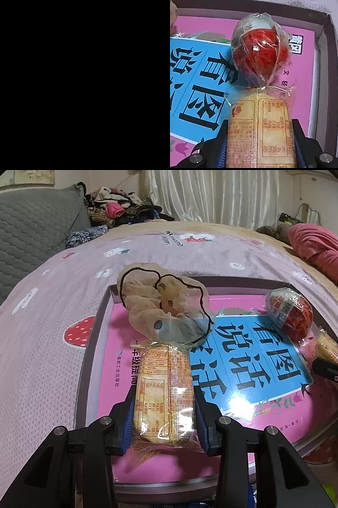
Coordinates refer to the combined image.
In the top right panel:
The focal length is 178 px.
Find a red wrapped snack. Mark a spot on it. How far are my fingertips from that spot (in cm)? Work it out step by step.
Where the fingertips would meet: at (263, 128), depth ≈ 12.9 cm
Red wrapped snack: at (259, 53), depth ≈ 13.1 cm
Forward = object depth - fingertip depth = 13.1 - 12.9 = 0.2 cm
Right of the fingertips ≈ -0.3 cm
Down from the fingertips ≈ -5.6 cm
Total distance = √(forward² + right² + down²) = √(0.2² + (-0.3)² + (-5.6)²) = 5.6 cm
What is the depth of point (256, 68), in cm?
13.5
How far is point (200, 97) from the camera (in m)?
0.155
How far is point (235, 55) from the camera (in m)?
0.148
